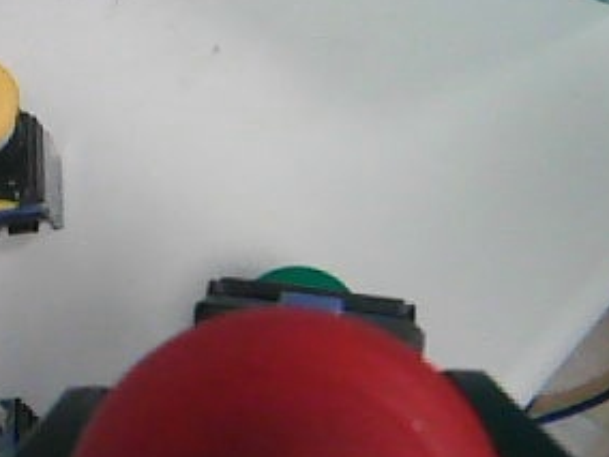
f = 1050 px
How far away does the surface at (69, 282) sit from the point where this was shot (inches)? 15.2 in
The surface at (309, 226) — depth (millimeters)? 388 mm
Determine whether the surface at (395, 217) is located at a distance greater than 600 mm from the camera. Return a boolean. false
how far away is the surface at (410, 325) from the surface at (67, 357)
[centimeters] 13.5 cm
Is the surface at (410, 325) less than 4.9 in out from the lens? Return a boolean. false
